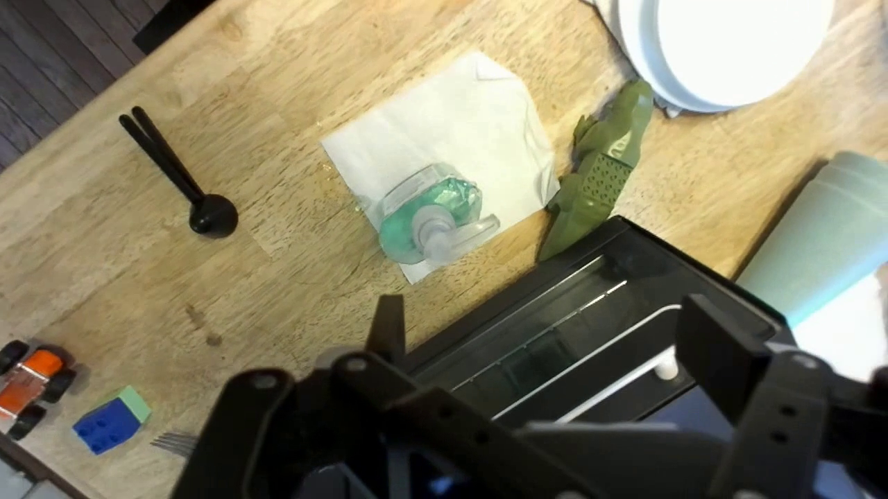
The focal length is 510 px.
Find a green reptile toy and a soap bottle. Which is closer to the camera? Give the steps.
Green reptile toy: pixel (608, 137), depth ≈ 39.0 cm
Soap bottle: pixel (433, 229), depth ≈ 29.1 cm
Depths: 29.1 < 39.0
Closer: soap bottle
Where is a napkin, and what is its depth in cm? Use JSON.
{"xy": [460, 122], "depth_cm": 41.6}
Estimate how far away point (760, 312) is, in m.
0.299
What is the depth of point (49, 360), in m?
0.409
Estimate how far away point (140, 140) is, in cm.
39.1
